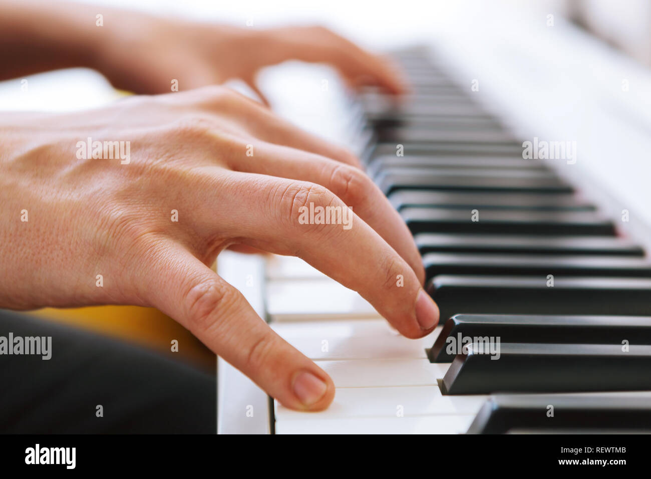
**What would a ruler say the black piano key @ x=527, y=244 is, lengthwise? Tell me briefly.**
It's 8.1 centimetres long.

